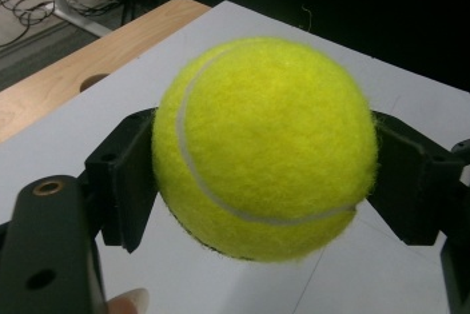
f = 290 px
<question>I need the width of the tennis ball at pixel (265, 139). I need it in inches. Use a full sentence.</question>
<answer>A gripper closing on the tennis ball at pixel (265, 139) needs an opening of about 2.7 inches.</answer>
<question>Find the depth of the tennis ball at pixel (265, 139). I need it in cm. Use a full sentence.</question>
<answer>The tennis ball at pixel (265, 139) appears at a camera distance of 7.6 centimetres.</answer>
